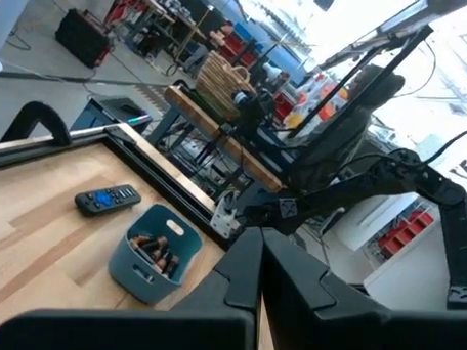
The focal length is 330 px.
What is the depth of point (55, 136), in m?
0.540
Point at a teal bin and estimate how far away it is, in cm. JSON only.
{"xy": [132, 271], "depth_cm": 41.0}
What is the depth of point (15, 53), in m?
2.747
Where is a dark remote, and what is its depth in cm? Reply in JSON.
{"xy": [102, 201], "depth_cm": 50.7}
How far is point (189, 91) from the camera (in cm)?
188.1
